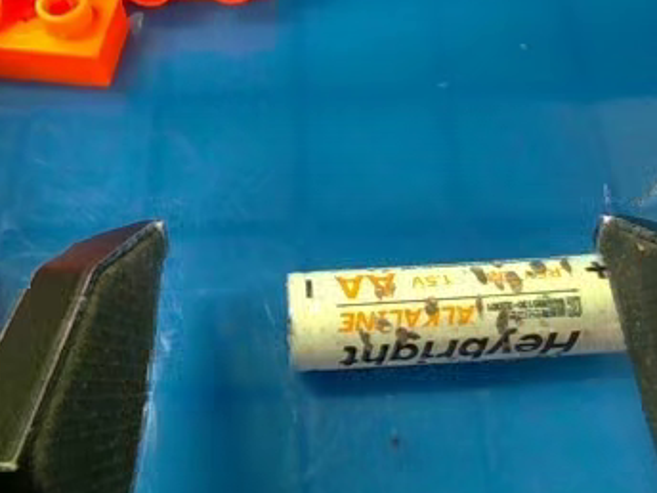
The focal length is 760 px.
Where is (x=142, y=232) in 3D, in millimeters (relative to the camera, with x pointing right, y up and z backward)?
(-25, 2, -97)

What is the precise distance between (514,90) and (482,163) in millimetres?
18

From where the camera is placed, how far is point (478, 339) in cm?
11.0

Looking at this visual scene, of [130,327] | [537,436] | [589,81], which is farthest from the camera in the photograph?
[589,81]

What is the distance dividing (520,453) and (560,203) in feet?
0.141

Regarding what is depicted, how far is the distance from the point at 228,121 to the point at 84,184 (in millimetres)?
28

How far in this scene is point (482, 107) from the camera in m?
0.138

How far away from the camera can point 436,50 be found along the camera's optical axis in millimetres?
143

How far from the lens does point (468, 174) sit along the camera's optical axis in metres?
0.132

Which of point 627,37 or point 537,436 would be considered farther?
point 627,37

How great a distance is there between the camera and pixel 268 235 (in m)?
0.126

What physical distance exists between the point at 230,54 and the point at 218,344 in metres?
0.057

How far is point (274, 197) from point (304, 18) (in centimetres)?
4.0

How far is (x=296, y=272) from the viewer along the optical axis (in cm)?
12.4

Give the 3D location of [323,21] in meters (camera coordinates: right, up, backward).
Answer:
(-0.001, 0.044, -0.145)

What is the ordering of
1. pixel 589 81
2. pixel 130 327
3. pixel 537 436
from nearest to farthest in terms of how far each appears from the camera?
pixel 130 327 < pixel 537 436 < pixel 589 81

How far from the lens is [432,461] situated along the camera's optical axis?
11.1 cm

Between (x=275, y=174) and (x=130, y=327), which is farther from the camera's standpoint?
(x=275, y=174)

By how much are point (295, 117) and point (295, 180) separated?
0.013 metres

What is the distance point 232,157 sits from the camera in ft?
0.435

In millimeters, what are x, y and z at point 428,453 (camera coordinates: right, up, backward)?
(14, -30, -112)

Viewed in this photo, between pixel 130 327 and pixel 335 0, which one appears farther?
pixel 335 0

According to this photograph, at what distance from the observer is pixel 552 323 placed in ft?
0.362
